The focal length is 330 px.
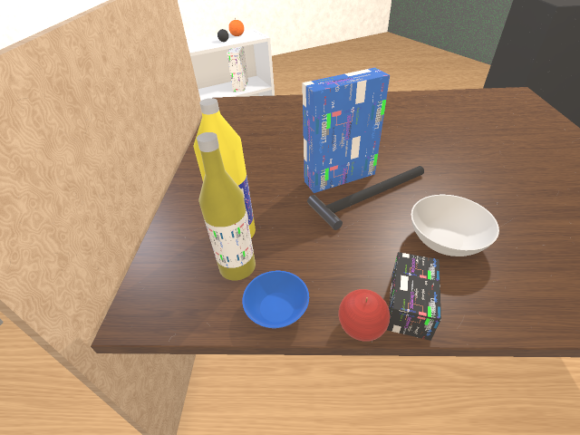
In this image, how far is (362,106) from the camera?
0.76 meters

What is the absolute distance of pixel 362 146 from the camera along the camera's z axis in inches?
32.96

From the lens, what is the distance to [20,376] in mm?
1252

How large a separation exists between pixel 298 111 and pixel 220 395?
3.463 ft

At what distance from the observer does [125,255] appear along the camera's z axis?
2.621 ft

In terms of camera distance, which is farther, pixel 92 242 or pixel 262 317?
pixel 92 242

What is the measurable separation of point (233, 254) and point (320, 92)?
0.38m

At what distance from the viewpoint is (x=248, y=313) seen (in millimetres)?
584

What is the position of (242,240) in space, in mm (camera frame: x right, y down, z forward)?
(-87, 42, 613)

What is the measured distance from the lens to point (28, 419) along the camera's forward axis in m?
1.14

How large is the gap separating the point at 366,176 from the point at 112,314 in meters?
0.68

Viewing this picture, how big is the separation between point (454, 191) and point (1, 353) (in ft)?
5.71

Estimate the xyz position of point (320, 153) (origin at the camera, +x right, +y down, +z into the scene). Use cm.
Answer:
(7.2, -15.2, 79.7)

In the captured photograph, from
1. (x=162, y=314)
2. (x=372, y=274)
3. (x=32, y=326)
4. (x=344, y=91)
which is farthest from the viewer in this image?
(x=344, y=91)

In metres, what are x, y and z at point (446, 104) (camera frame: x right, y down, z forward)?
(0.569, -0.411, 1.216)

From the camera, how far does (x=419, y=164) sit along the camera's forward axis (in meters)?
0.94

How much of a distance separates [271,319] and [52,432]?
1.05 meters

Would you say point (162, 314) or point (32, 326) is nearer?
point (32, 326)

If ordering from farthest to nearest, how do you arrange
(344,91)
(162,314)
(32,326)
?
1. (344,91)
2. (162,314)
3. (32,326)

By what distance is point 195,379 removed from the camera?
3.987ft

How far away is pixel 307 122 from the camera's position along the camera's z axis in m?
0.77

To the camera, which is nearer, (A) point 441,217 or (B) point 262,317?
(B) point 262,317

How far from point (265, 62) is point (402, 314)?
1.67m
